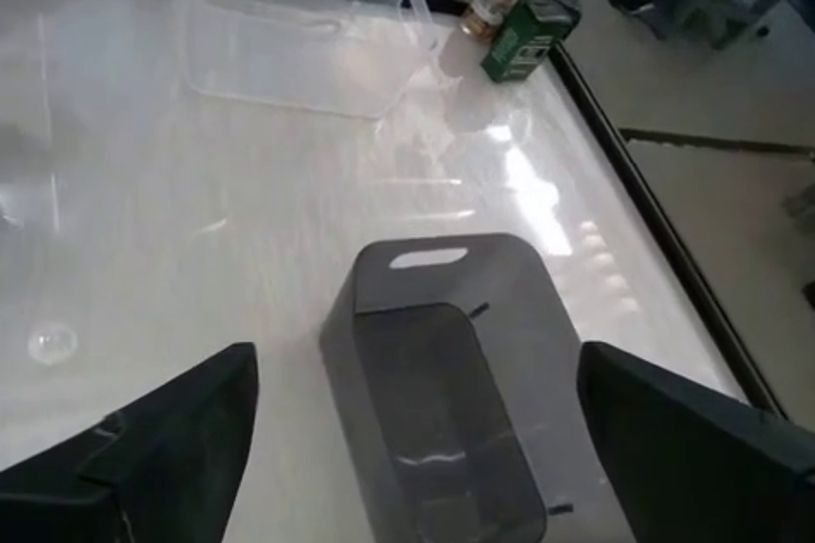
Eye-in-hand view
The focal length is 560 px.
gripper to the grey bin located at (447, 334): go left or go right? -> right
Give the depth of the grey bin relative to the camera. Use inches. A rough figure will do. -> 16
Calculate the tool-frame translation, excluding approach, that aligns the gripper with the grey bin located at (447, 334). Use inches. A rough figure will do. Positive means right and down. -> (2, 5)
